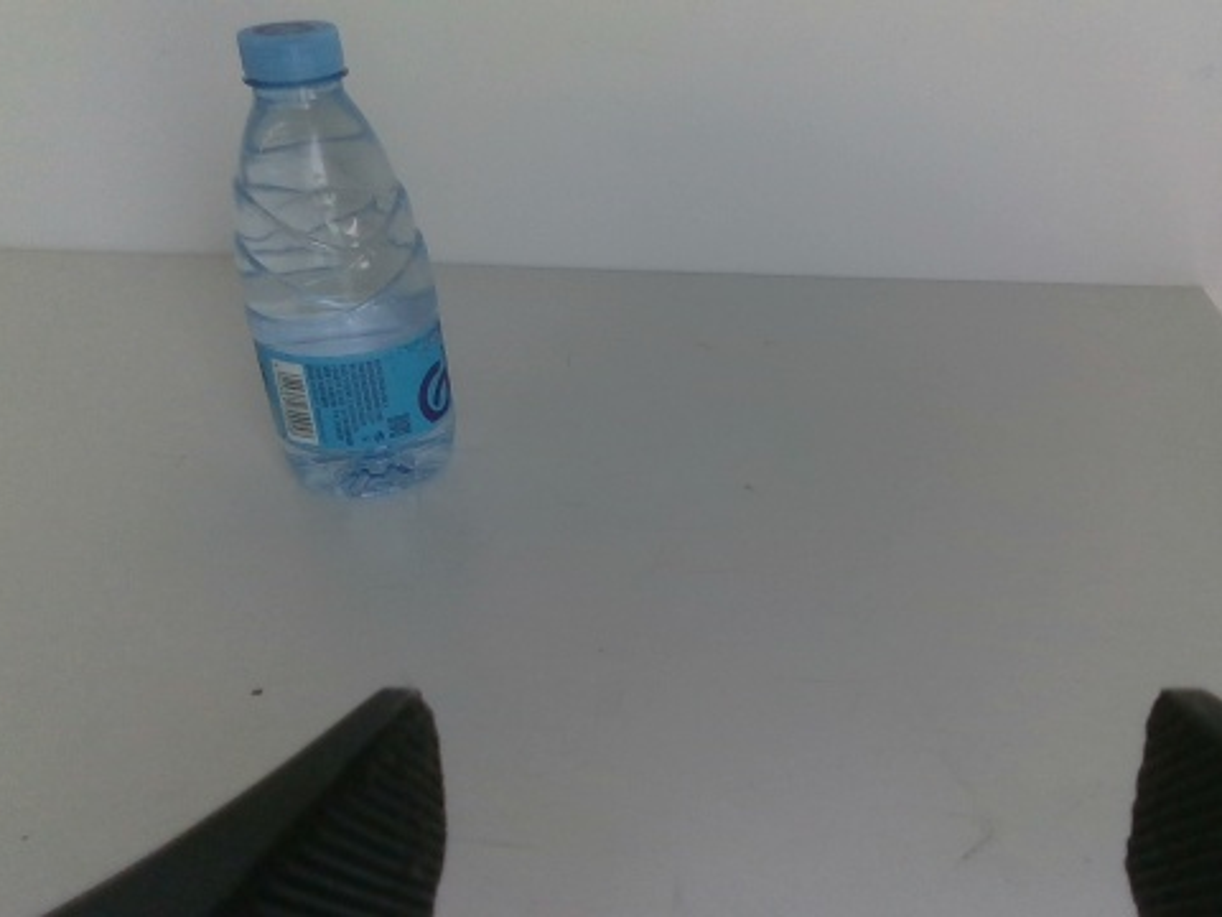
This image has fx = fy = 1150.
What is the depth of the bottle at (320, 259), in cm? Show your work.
Real span ~ 6.3 cm
Edge pixels: (239, 274), (422, 241)
Span in the image = sqrt((422 - 239)**2 + (274 - 241)**2) = 186 px
Distance = focal length * real span / span in the image = 1150 * 6.3 / 186 = 39.0 cm
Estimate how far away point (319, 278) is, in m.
0.391
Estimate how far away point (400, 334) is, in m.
0.411
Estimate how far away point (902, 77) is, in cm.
57.5
